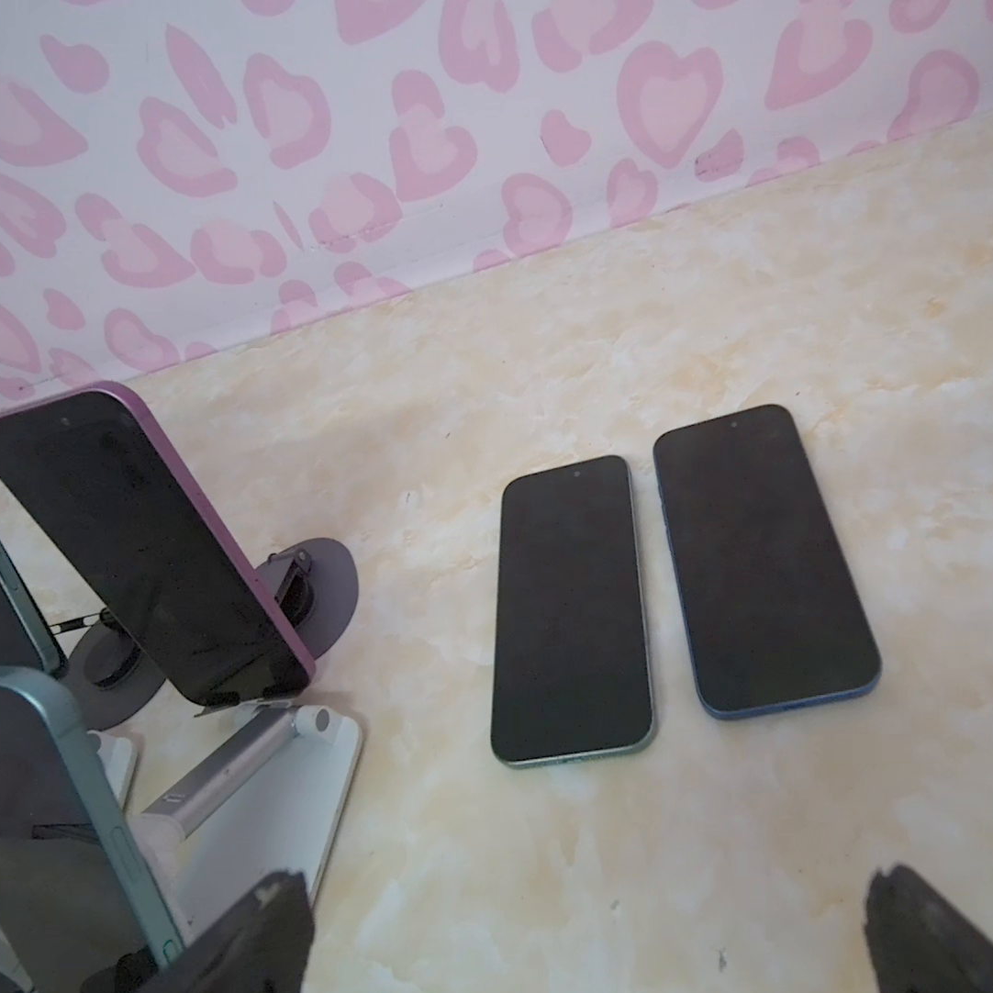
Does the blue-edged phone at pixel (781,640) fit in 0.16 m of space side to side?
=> yes
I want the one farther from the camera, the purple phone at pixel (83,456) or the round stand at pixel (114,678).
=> round stand
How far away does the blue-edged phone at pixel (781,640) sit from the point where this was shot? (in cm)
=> 25.0
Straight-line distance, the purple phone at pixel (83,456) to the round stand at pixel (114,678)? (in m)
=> 0.170
